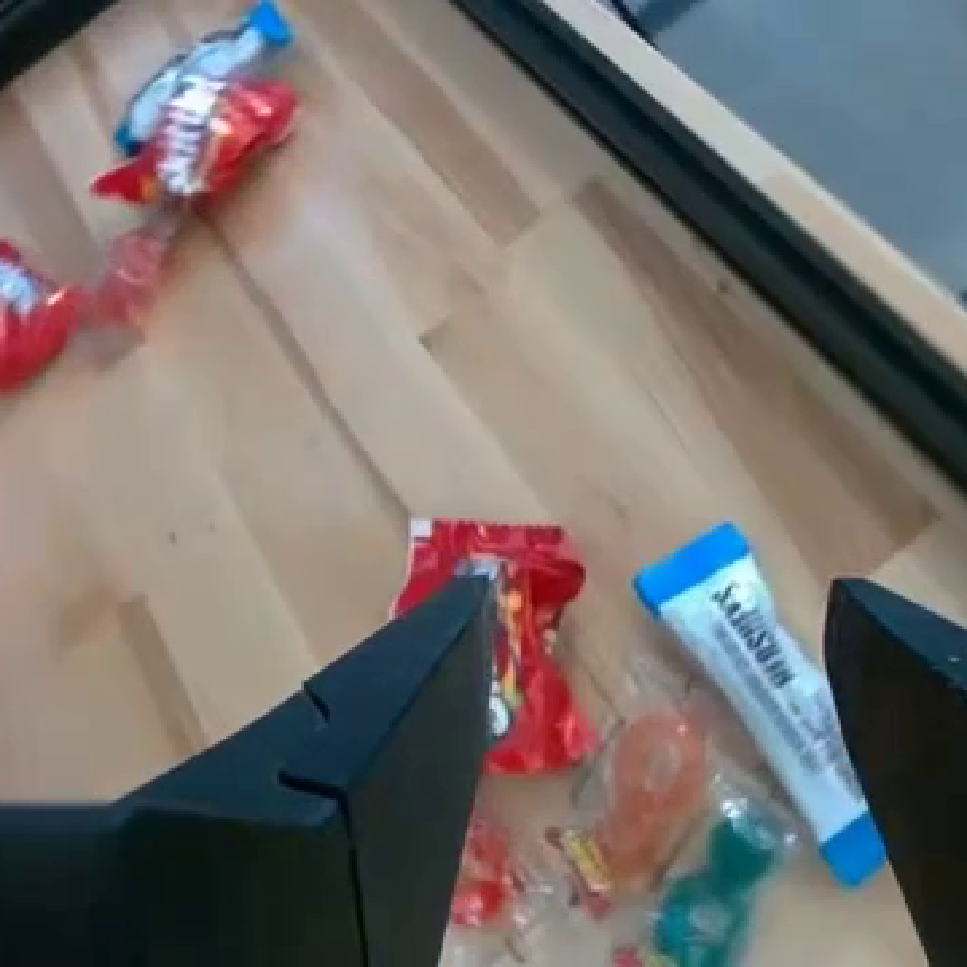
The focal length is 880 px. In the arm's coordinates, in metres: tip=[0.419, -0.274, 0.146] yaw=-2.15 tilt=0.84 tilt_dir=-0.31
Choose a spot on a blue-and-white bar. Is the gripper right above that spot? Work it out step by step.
Blue-and-white bar: at (758, 691)
Spot straight below the gripper: (785, 761)
Error right in the image ≈ -0.006 m
Error up in the image ≈ 0.018 m
Image right, in the arm's axes = (cos(yaw), sin(yaw)) = (cos(-2.15), sin(-2.15)) = (-0.547, -0.837)
Image up, in the arm's axes = (-sin(yaw), cos(yaw)) = (0.837, -0.547)
Move = error right * image right + error up * image up = -0.006 * (-0.547, -0.837) + 0.018 * (0.837, -0.547) = (0.018, -0.005) m
Target = tip + move = (0.419, -0.274) + (0.018, -0.005) = (0.437, -0.279) m
Distance to move = sqrt(0.018^2 + (-0.005)^2) = 0.019 m
Lined up (within 0.02 m)? 0.019 < 0.02, so yes
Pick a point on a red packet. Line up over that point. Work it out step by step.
Red packet: at (511, 624)
Spot straight below the gripper: (785, 761)
Error right in the image ≈ -0.072 m
Error up in the image ≈ 0.038 m
Image right, in the arm's axes = (cos(yaw), sin(yaw)) = (cos(-2.15), sin(-2.15)) = (-0.547, -0.837)
Image up, in the arm's axes = (-sin(yaw), cos(yaw)) = (0.837, -0.547)
Move = error right * image right + error up * image up = -0.072 * (-0.547, -0.837) + 0.038 * (0.837, -0.547) = (0.071, 0.039) m
Target = tip + move = (0.419, -0.274) + (0.071, 0.039) = (0.490, -0.235) m
Distance to move = sqrt(0.071^2 + 0.039^2) = 0.081 m
Lined up before the move (within 0.02 m)? 0.081 >= 0.02, so no
